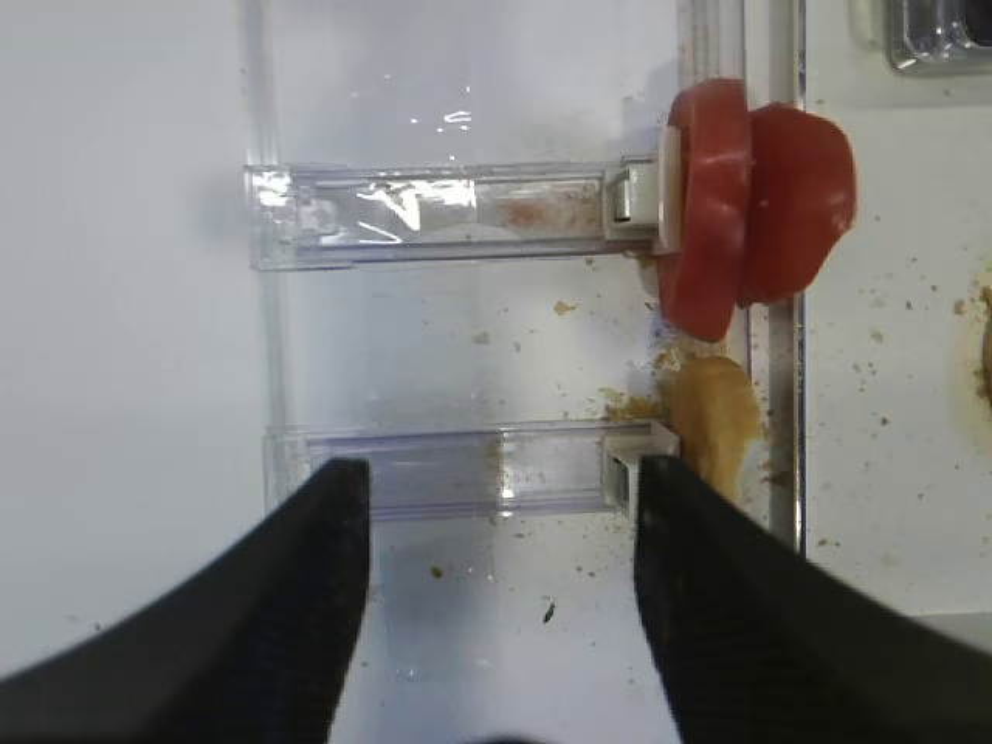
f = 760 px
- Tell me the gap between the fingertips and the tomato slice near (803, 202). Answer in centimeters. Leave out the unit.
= 14.9
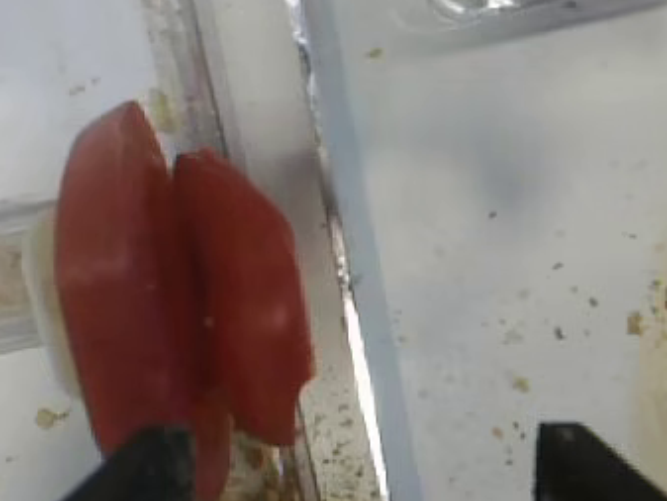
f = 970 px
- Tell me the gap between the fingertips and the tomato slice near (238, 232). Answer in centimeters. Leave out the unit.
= 6.5
